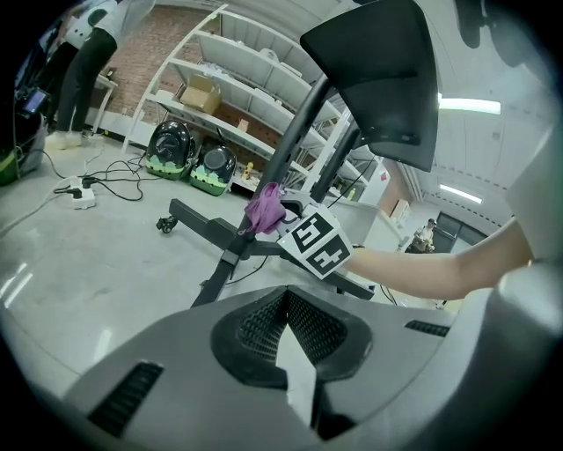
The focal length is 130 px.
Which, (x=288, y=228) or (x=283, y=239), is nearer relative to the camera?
(x=283, y=239)

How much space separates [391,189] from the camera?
309.6 centimetres

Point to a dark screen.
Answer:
(382, 76)

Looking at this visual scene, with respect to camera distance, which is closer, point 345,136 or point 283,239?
point 283,239

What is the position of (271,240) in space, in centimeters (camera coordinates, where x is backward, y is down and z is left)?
(-78.5, 10.8, 7.5)

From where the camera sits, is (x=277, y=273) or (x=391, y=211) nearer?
(x=277, y=273)

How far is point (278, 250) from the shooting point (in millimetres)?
460

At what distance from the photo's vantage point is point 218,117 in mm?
1401

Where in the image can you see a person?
[83, 62]

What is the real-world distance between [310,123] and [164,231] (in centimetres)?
54.5

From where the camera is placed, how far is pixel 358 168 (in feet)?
7.007

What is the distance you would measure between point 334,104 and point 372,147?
198.4 centimetres

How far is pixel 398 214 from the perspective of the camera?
3.317 meters

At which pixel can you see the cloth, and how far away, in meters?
(262, 206), 0.258 meters

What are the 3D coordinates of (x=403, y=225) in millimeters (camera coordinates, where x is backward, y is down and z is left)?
(-3599, 139, -4020)

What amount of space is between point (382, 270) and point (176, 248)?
0.518m

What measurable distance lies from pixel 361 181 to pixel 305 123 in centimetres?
199.2

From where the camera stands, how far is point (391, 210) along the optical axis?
343.7cm

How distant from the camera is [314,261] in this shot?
161 mm

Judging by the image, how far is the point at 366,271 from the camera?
190 millimetres
